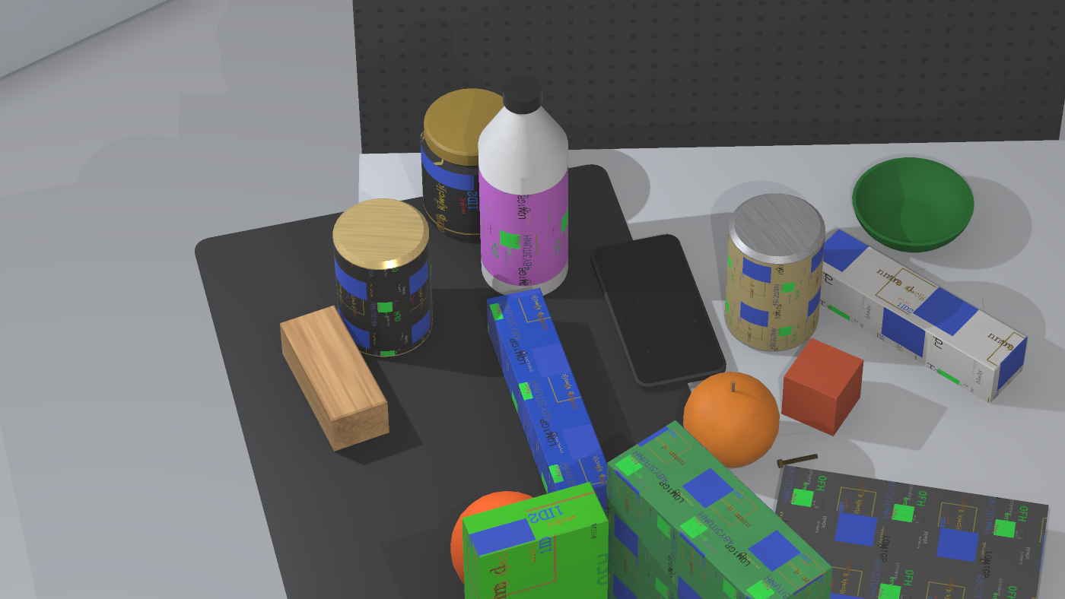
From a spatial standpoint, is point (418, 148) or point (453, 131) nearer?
point (453, 131)

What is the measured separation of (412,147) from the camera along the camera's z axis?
3.258 m

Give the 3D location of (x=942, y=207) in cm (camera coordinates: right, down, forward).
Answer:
(33.1, -7.5, 289.2)

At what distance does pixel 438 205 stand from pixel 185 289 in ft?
2.896

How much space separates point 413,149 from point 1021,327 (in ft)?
2.244

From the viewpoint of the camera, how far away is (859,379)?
2.745 m

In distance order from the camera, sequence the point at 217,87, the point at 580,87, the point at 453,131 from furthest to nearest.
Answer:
the point at 217,87, the point at 580,87, the point at 453,131

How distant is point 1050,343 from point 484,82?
2.103ft

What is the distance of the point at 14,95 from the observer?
388.1 cm

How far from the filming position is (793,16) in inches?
123.80

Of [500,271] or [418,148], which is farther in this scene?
[418,148]

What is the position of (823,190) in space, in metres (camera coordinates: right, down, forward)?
(0.237, -0.089, 2.914)

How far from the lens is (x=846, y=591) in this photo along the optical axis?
260.5cm

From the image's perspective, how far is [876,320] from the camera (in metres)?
2.794

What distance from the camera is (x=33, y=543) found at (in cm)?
347.1

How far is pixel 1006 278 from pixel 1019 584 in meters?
0.330

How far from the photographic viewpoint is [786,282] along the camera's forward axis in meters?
2.734

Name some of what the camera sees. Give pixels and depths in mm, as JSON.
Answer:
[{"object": "block", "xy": [334, 378], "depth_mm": 2731}, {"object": "bowl", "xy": [913, 204], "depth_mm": 2898}]
